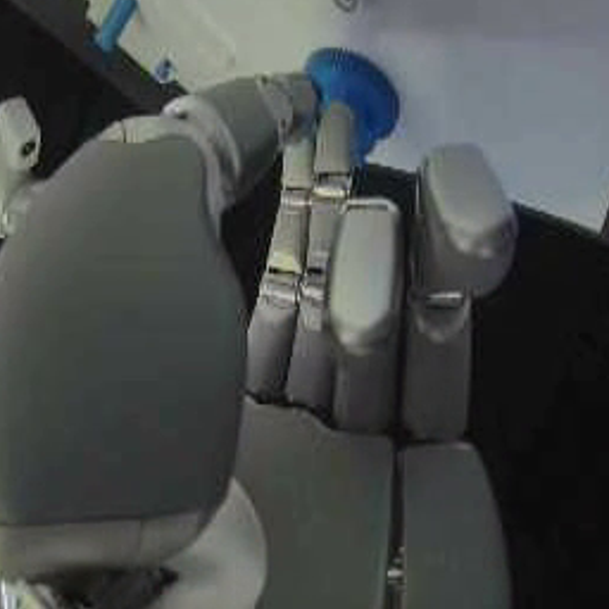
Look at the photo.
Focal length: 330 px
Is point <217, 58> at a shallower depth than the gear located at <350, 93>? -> No.
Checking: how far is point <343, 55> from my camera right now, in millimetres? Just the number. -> 142
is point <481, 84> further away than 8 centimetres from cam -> Yes.
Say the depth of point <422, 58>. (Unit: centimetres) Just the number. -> 12.2
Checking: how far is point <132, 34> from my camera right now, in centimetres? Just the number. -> 21.6
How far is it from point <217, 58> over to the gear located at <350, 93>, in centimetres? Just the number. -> 11.9
